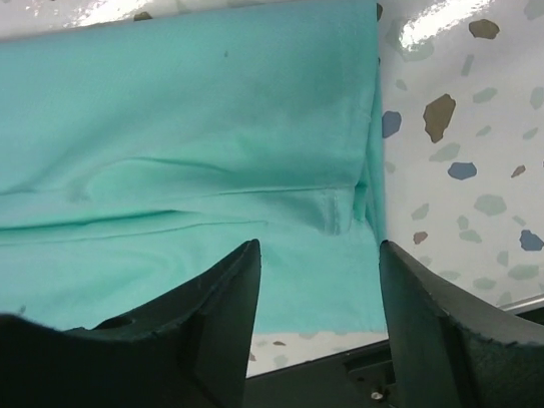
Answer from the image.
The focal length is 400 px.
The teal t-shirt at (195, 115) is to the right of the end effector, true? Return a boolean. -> False
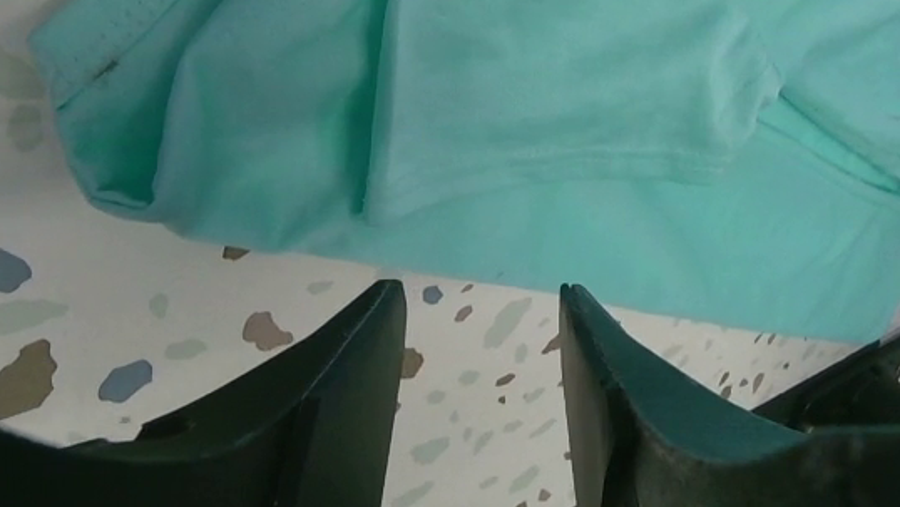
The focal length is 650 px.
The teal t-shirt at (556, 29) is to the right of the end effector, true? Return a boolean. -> True
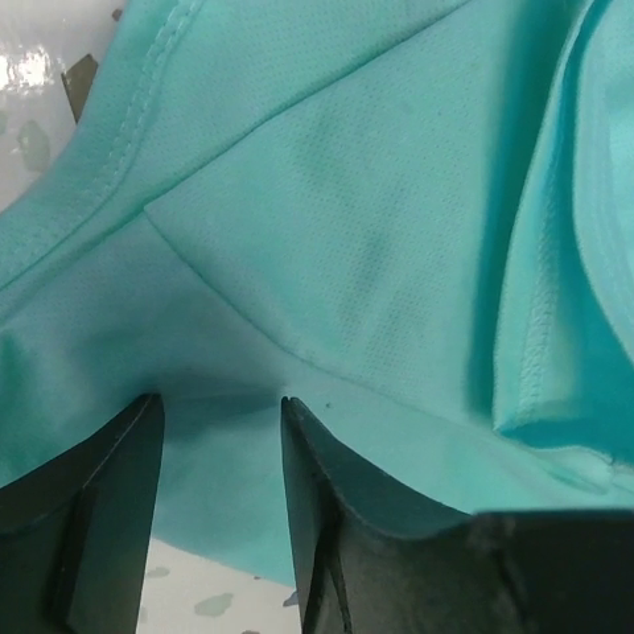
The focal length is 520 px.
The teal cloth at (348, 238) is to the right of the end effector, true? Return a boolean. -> True
